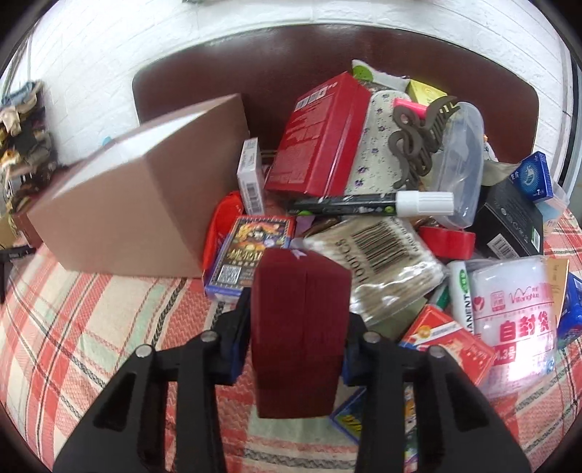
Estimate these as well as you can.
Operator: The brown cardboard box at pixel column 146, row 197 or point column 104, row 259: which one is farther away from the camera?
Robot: Point column 104, row 259
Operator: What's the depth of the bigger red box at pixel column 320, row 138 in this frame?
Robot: 18.8 centimeters
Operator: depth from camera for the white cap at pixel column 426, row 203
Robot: 13.6 centimeters
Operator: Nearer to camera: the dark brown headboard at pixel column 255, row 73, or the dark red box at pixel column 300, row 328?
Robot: The dark red box
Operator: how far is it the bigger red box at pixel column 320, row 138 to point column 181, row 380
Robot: 19.8 centimeters
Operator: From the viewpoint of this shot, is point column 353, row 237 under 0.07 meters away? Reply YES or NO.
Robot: NO
